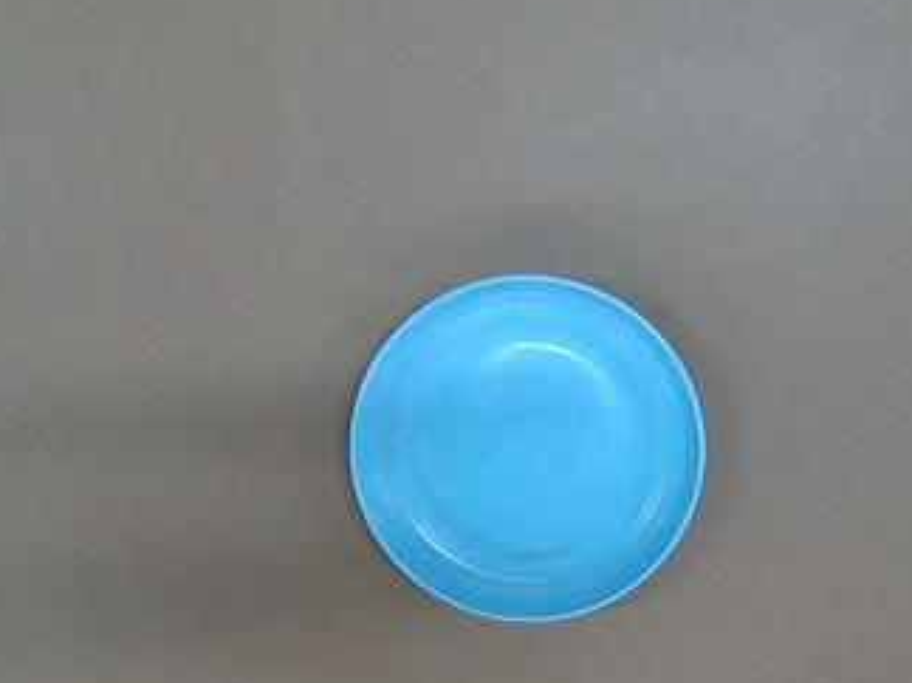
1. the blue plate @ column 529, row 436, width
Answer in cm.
About 19.7 centimeters, judging by the image.
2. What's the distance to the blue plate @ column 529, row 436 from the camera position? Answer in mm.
Maybe 627 millimeters.
